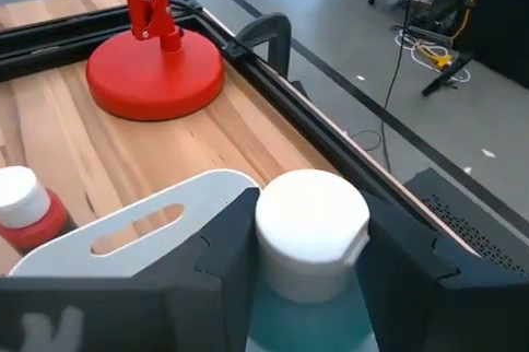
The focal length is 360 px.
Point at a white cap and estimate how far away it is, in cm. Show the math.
Pixel: (313, 221)
Endpoints: (313, 169), (313, 303)
Size in the image = 303 - 169 = 134 px
True size ~ 3.3 cm
Distance = focal length * true size / size in the image = 360 * 3.3 / 134 = 8.9 cm
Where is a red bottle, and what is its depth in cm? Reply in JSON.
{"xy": [18, 210], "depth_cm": 18.0}
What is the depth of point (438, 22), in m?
2.206
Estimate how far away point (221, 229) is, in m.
0.077
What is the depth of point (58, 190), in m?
0.297
